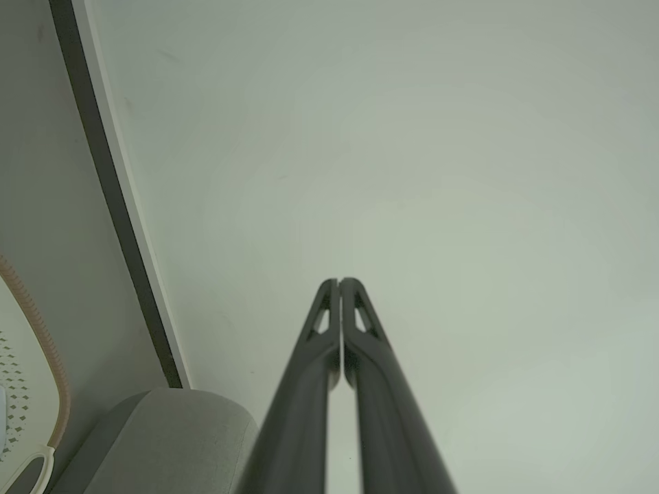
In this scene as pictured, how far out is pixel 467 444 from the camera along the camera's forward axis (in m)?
1.016

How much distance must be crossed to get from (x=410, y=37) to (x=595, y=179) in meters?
0.443

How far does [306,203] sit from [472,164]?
330mm

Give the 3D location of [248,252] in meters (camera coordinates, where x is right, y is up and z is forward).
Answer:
(-0.180, -0.012, 0.749)

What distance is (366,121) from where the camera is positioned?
61.5cm

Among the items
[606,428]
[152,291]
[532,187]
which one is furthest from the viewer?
[606,428]

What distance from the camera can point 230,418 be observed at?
2.140 feet

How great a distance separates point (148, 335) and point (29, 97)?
0.576m

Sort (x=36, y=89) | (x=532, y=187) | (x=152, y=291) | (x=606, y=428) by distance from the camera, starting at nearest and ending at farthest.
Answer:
(x=36, y=89) < (x=532, y=187) < (x=152, y=291) < (x=606, y=428)

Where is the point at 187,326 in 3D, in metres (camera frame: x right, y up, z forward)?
(-0.364, -0.206, 0.856)

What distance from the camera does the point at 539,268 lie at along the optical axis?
0.727 m

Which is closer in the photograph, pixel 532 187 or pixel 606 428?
pixel 532 187

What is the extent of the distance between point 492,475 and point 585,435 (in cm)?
32.6

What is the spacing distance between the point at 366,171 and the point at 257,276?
34.4 cm

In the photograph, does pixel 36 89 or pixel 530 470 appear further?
pixel 530 470

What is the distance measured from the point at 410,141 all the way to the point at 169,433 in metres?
0.698

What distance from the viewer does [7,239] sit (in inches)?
19.28

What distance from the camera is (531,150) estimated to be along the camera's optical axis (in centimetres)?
62.0

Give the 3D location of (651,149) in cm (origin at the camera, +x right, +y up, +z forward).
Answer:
(59.9, 18.2, 60.3)

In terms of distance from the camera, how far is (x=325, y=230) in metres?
0.716

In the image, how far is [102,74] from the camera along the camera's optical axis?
23.20 inches

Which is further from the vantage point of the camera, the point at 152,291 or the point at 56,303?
the point at 152,291

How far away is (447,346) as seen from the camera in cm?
84.1
